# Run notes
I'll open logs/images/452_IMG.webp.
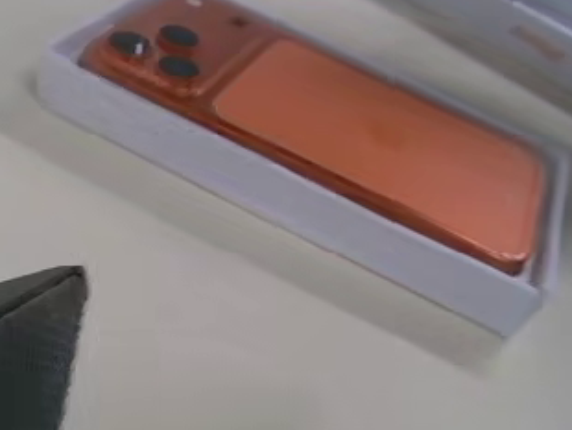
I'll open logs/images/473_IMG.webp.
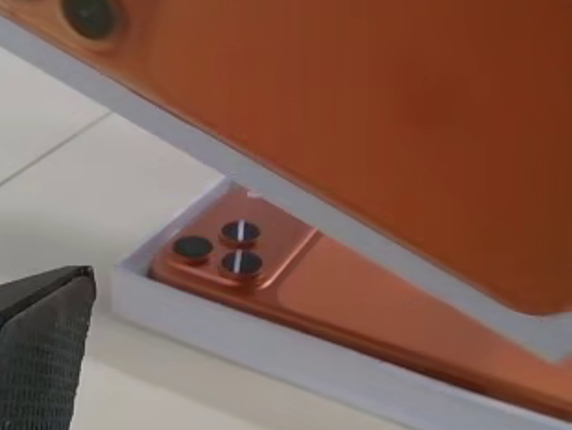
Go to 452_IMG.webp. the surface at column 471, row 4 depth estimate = 38.6 centimeters
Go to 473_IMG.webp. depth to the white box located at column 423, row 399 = 20.6 centimeters
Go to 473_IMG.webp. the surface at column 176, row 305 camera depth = 23.3 centimeters
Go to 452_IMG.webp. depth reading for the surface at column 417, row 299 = 21.8 centimeters
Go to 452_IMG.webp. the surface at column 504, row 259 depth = 21.1 centimeters
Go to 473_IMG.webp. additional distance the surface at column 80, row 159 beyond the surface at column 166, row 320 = 10.7 centimeters
